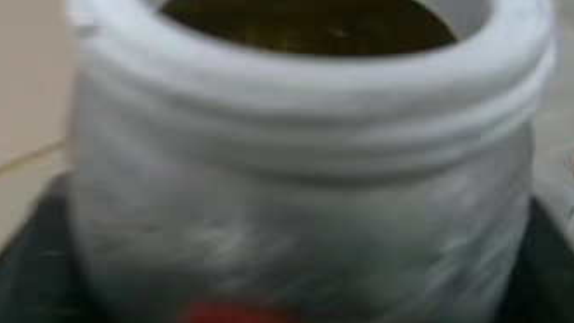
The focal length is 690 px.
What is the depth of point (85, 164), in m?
0.063
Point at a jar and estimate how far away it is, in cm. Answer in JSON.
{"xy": [332, 197], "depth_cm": 5.4}
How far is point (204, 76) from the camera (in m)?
0.052
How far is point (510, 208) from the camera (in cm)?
6.1
